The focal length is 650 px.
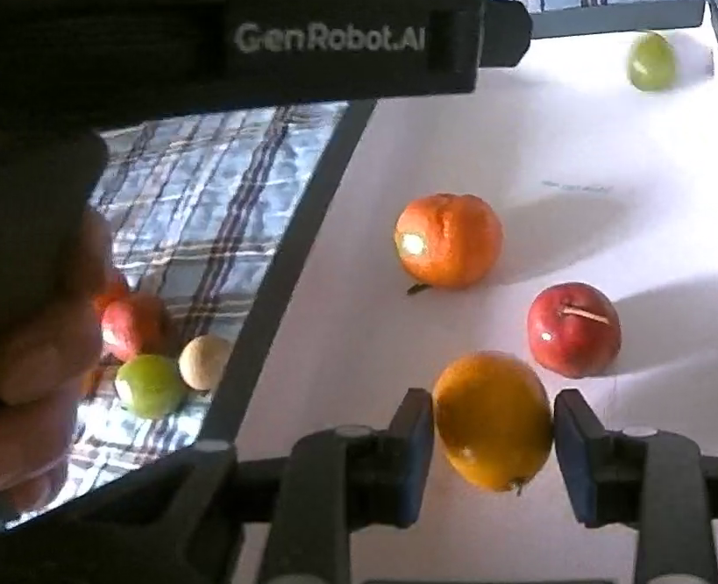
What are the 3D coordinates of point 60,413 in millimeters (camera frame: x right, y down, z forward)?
(-69, 28, 135)

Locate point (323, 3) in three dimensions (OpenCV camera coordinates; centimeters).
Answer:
(-0.6, -4.2, 9.0)

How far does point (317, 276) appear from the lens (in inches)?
10.11

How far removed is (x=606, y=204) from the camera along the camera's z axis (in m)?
0.248

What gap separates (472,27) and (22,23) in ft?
0.248

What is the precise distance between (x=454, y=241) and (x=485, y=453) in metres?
0.112

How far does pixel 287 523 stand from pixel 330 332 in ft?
0.596

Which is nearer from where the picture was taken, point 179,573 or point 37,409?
point 179,573

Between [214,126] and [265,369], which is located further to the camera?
[214,126]

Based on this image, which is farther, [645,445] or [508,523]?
[508,523]

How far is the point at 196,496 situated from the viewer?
7.8cm

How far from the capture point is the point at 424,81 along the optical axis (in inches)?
4.20

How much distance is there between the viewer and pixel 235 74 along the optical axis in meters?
0.085

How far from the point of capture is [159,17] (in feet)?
0.251

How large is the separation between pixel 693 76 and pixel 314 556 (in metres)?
0.291

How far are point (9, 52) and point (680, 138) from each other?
10.45 inches

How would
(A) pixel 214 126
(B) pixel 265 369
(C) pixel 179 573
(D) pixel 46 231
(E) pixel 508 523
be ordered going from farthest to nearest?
1. (A) pixel 214 126
2. (B) pixel 265 369
3. (E) pixel 508 523
4. (D) pixel 46 231
5. (C) pixel 179 573

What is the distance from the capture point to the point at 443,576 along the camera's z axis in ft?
0.596

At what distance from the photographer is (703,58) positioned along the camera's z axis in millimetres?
263

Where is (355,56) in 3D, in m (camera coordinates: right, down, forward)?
(-0.001, -0.036, 0.096)

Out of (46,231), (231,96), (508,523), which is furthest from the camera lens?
(508,523)

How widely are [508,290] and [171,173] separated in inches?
9.90

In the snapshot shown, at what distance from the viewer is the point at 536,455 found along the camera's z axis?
0.127 metres
